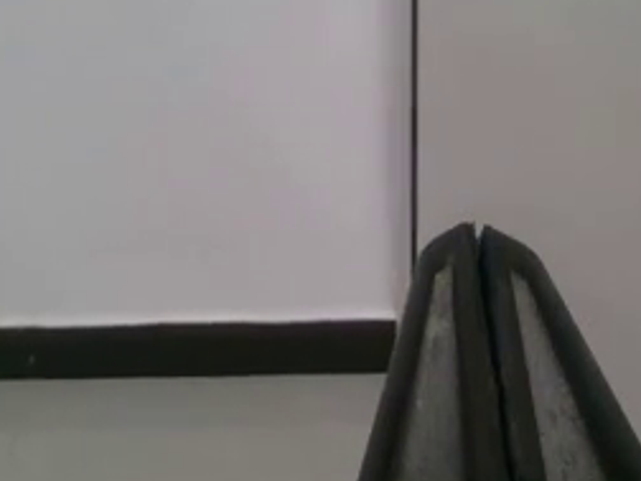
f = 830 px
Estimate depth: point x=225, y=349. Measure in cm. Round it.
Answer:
The depth is 84 centimetres.
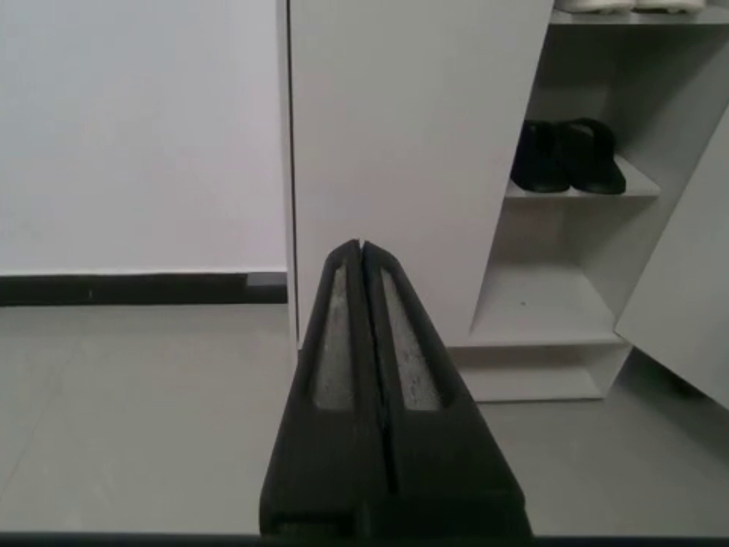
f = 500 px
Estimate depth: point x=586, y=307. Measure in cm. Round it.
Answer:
The depth is 76 centimetres.
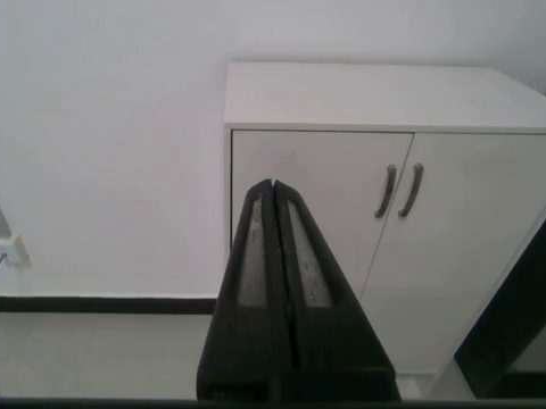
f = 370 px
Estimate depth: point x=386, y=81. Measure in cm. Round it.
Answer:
The depth is 58 centimetres.
